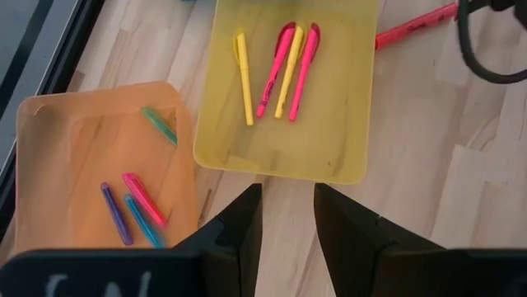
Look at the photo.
How far left or right should I steer the arm to line up with the yellow marker at pixel column 240, row 46 (meters)?
Answer: Left: 0.045 meters.
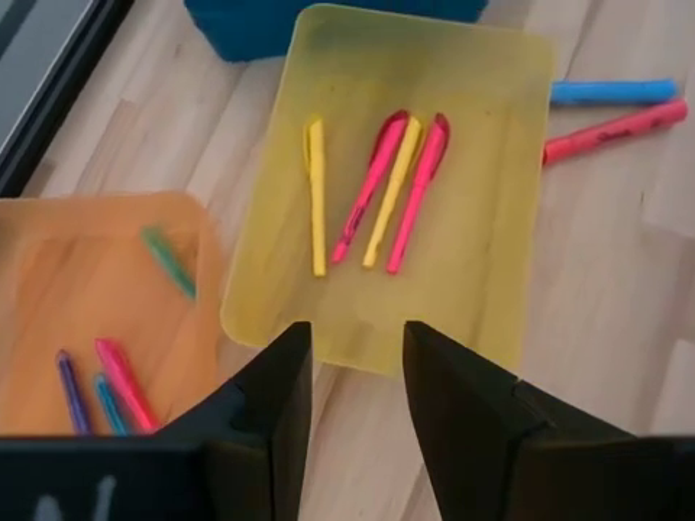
How far left or right should I steer the arm to line up with the pink marker at pixel column 437, row 136 (meters)?
Answer: Right: 0.085 meters.
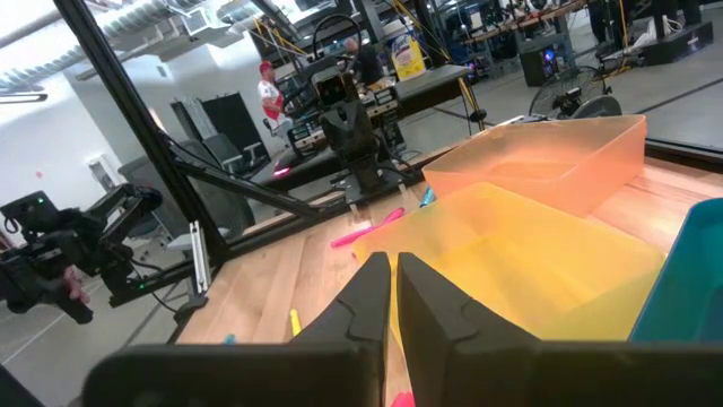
How far left or right should I steer the arm to line up with the yellow bin at pixel column 560, row 273 (meters)?
Answer: Right: 0.187 meters.
